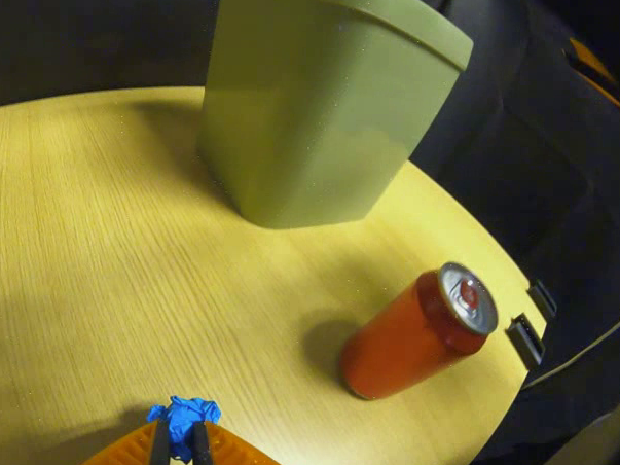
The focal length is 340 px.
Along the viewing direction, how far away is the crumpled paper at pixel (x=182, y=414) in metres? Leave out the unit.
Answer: 0.119
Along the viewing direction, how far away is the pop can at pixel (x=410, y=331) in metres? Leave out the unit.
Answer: 0.176
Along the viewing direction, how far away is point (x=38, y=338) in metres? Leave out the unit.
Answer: 0.136
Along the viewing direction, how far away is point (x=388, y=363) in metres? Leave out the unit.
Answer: 0.187
